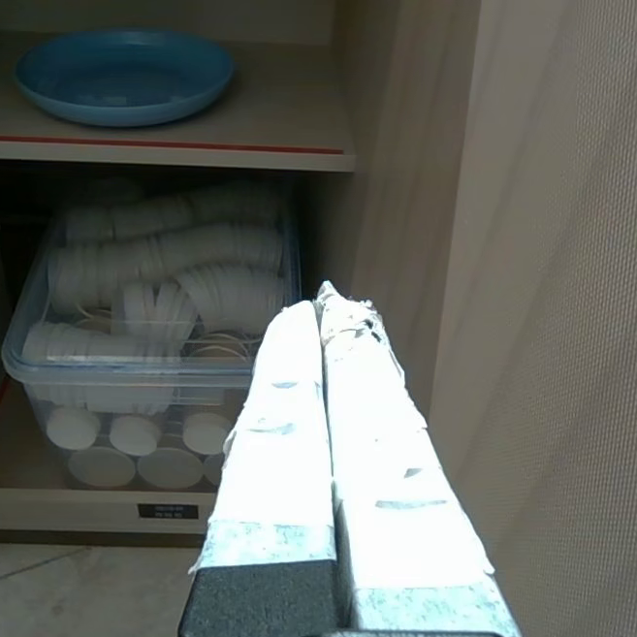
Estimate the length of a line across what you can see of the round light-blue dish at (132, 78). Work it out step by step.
Real span ≈ 19.4 cm
Opposite edges: (15, 78), (231, 78)
Span in the image = 231 - 15 = 216 px
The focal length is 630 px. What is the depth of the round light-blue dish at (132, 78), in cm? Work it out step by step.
Depth = focal length * real span / span in the image = 630 * 19.4 / 216 = 56.6 cm
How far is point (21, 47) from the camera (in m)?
0.657
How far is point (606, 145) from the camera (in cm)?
18.2
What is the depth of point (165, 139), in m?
0.524
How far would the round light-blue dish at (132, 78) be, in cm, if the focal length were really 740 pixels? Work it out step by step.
Depth = focal length * real span / span in the image = 740 * 19.4 / 216 = 66.5 cm
